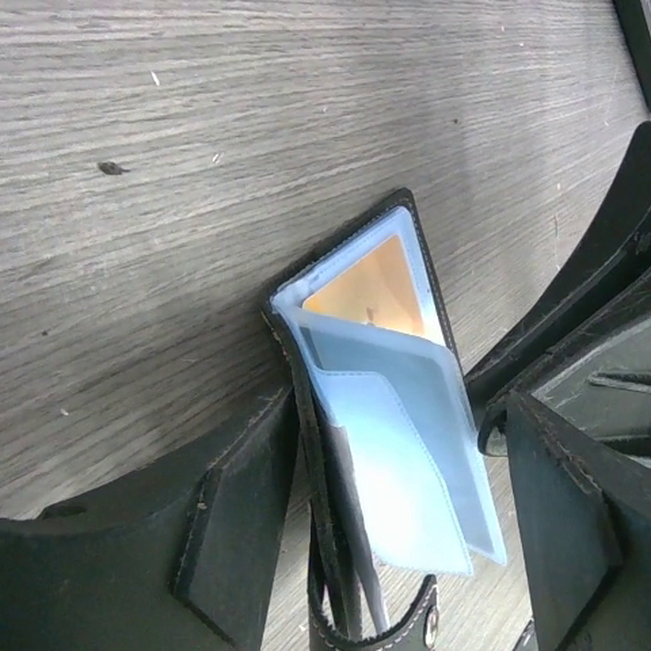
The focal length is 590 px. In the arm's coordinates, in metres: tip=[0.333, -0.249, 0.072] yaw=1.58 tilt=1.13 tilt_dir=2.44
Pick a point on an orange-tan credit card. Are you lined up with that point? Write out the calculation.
Orange-tan credit card: pixel (368, 297)
Where the gripper would land if lowered vertically: (392, 397)
Error right in the picture ≈ 0.052 m (measured in the arm's xy plane; from this camera angle, the point appears left of the landing spot)
Error up in the picture ≈ 0.021 m
Picture right, in the arm's axes = (cos(yaw), sin(yaw)) = (cos(1.58), sin(1.58)) = (-0.009, 1.000)
Picture up, in the arm's axes = (-sin(yaw), cos(yaw)) = (-1.000, -0.009)
Move = error right × picture right + error up × picture up = 0.052 × (-0.009, 1.000) + 0.021 × (-1.000, -0.009) = (-0.021, 0.052) m
Goal = tip + move = (0.333, -0.249) + (-0.021, 0.052) = (0.312, -0.197) m
Distance to move = √((-0.021)² + 0.052²) = 0.056 m
Lined up (within 0.02 m)? 0.056 ≥ 0.02, so no
